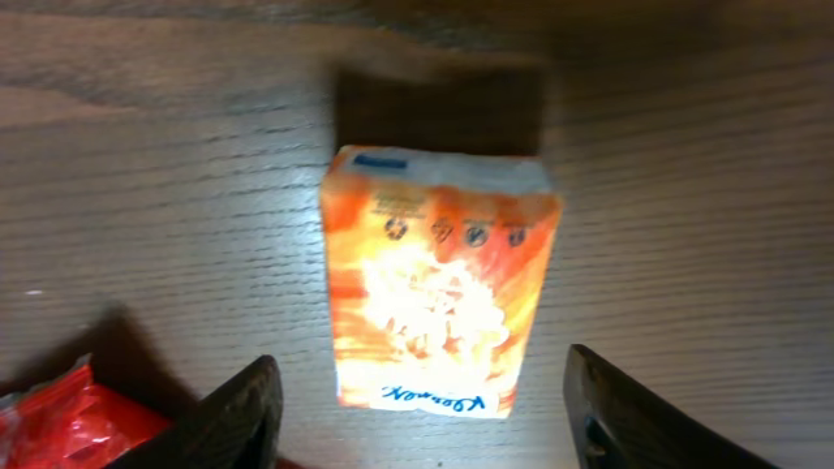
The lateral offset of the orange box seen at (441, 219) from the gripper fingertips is 0.6 centimetres to the right.
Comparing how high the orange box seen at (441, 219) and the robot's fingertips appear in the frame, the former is higher.
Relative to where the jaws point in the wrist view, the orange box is 3.8 centimetres up.
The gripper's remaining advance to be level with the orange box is 0.7 centimetres.
